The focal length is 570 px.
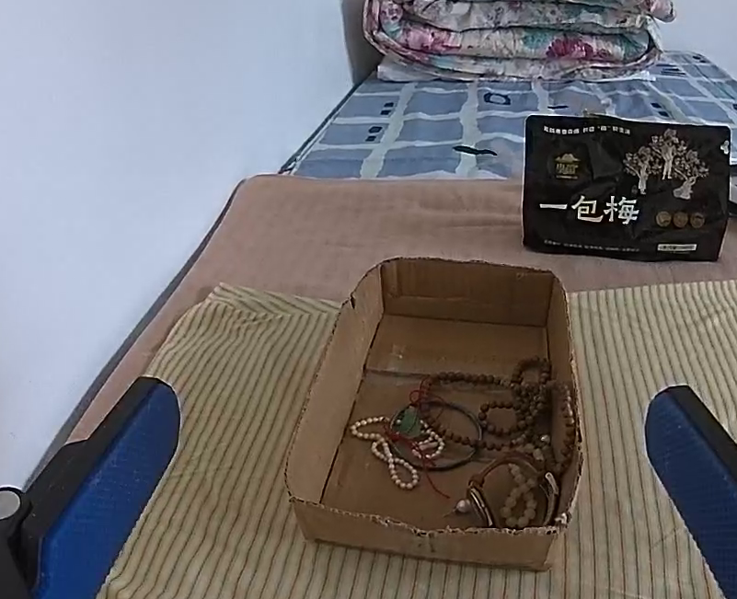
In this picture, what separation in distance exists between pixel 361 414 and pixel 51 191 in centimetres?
32.3

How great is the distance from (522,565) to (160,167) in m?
0.531

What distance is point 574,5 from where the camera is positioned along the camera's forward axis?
1105mm

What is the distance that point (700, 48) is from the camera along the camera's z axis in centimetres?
147.4

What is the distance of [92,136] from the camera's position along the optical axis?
476 millimetres

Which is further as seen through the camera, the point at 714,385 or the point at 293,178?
the point at 293,178

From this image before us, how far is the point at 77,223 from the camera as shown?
47.3 centimetres

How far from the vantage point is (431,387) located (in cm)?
45.5

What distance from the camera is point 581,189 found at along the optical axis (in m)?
0.574

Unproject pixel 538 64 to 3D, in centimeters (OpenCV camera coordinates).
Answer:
(39.8, -54.6, 120.8)

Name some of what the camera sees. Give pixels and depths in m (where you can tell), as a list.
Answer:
- jewelry (490, 437): 0.410 m
- cardboard box (437, 529)

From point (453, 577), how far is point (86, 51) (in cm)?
52.2

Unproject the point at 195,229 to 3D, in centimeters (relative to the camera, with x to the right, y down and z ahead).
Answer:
(-21.8, -8.4, 68.8)

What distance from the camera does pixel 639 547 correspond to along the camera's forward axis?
0.316 meters

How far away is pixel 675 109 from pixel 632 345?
2.598 ft

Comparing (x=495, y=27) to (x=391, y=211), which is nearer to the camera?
(x=391, y=211)

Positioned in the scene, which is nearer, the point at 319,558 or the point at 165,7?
the point at 319,558

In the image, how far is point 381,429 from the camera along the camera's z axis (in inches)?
16.83
